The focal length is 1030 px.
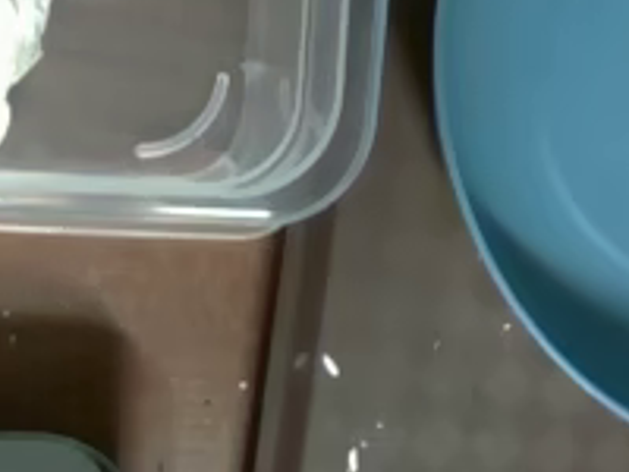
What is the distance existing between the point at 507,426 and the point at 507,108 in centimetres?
9.0

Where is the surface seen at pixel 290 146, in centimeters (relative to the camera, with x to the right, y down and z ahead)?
(-0.4, -1.7, 19.4)

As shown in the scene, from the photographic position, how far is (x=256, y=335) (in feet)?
0.917

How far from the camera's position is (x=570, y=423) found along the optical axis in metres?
0.291

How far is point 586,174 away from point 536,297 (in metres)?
0.046

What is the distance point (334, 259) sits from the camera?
0.919ft

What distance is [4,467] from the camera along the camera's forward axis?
265 mm

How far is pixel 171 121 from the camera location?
0.894ft

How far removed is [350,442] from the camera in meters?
0.280

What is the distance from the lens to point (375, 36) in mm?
180

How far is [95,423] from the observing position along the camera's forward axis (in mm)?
272

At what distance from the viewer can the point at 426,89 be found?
0.286 meters

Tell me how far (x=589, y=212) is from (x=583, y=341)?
43 millimetres

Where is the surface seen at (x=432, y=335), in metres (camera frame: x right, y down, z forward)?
(0.033, 0.028, 0.285)

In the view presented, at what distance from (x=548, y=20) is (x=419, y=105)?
0.045 meters

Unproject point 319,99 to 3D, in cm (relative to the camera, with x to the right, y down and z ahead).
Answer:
(0.1, -2.5, 18.7)
